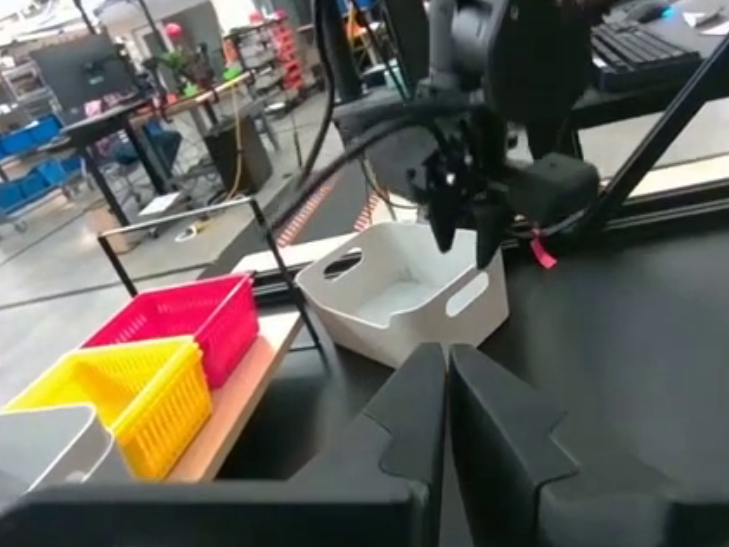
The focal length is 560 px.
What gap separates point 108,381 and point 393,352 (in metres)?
0.27

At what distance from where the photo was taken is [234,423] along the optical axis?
1.597 ft

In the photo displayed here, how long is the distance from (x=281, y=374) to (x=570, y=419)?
0.55 m

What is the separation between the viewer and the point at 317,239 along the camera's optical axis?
3147 mm

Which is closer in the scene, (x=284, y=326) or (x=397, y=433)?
(x=397, y=433)

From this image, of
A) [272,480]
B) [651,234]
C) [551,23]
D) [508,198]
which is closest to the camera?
[551,23]

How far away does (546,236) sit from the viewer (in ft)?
2.03

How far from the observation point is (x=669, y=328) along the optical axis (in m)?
0.46

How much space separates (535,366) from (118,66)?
4.44 m

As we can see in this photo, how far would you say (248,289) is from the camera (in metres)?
0.56

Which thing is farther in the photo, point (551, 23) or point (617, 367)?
point (617, 367)

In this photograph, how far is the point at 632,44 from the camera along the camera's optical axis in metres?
0.95

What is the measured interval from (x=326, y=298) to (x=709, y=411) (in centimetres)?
38.5

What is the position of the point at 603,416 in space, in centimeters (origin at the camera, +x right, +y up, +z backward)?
(17.5, -10.5, -40.2)

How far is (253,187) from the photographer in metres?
4.50

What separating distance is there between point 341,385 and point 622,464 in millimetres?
498

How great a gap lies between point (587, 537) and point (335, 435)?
0.46m

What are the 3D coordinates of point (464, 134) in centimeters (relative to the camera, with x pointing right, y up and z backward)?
(6.6, 9.2, -36.6)

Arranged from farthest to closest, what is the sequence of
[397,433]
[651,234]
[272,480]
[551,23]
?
[651,234] > [272,480] > [551,23] > [397,433]

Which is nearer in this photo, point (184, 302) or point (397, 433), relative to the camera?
point (397, 433)

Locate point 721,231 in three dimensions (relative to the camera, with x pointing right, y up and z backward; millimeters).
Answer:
(364, 43, -549)

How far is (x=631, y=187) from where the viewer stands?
570mm

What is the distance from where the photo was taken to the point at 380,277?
67.0cm
